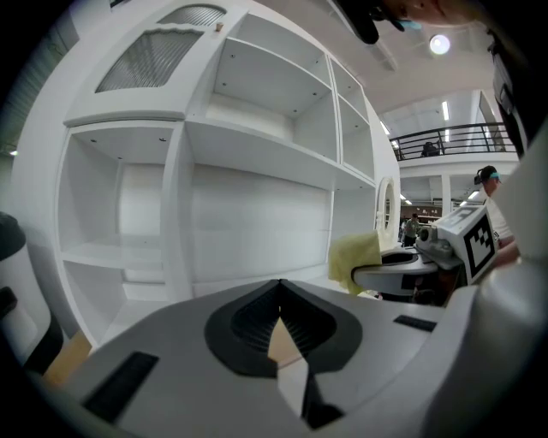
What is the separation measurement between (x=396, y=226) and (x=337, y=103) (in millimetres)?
1808

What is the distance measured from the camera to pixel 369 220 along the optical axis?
523 mm

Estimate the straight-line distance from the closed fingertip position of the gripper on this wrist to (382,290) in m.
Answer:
0.12

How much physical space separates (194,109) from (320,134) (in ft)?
1.31

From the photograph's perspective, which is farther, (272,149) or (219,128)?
(272,149)

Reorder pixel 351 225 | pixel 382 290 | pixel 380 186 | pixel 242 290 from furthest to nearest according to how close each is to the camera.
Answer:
pixel 380 186
pixel 351 225
pixel 382 290
pixel 242 290

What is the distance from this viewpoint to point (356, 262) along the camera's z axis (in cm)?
14.3

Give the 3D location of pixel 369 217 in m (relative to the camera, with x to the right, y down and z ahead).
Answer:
(0.435, 0.002, 0.524)

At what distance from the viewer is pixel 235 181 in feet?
1.56

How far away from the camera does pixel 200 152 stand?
302 mm

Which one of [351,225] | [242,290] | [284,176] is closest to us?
[242,290]

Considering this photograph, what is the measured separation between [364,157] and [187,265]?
2.795ft

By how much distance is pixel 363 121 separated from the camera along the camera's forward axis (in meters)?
0.47

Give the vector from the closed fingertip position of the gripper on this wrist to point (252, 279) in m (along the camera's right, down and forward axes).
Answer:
(-0.108, 0.210, 0.400)

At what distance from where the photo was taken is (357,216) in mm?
580

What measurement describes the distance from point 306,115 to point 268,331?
676 millimetres

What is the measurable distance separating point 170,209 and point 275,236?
0.44 metres

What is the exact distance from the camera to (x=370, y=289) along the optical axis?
4.87 inches

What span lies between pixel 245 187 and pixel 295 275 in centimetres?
48.5

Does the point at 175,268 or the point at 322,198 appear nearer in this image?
the point at 175,268

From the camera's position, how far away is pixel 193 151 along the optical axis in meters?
0.29

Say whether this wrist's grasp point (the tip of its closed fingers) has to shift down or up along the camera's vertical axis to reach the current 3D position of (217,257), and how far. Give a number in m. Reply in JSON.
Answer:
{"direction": "down", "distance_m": 0.103}

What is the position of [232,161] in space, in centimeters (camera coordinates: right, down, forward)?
(-13.5, -17.5, 37.2)

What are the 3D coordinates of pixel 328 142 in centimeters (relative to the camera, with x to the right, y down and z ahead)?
(17.6, -25.1, 37.9)

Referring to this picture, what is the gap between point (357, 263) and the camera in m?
0.14

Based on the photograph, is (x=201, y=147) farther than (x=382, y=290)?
Yes

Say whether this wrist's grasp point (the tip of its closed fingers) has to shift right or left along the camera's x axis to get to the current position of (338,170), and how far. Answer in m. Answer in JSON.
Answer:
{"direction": "right", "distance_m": 0.194}
